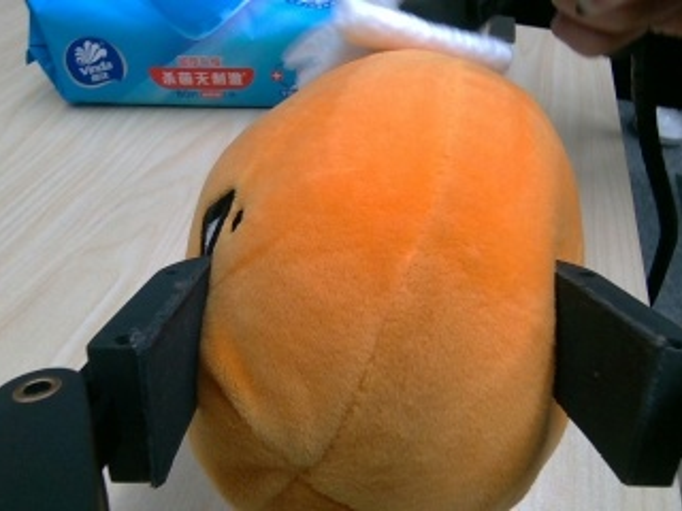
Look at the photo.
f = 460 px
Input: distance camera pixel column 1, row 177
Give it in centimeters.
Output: 25 cm.
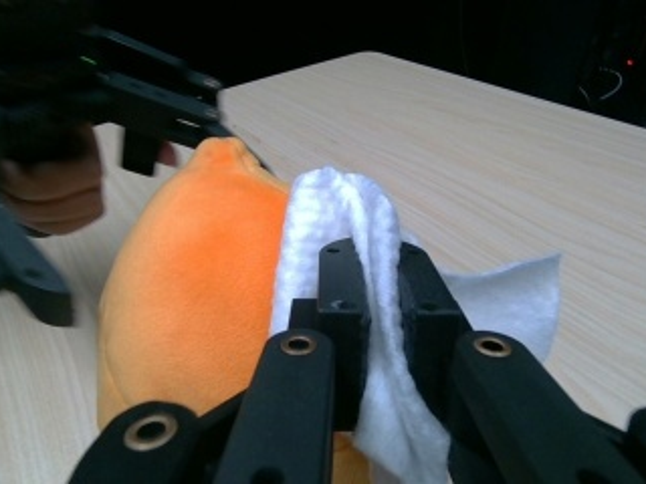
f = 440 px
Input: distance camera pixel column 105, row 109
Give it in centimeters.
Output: 18 cm.
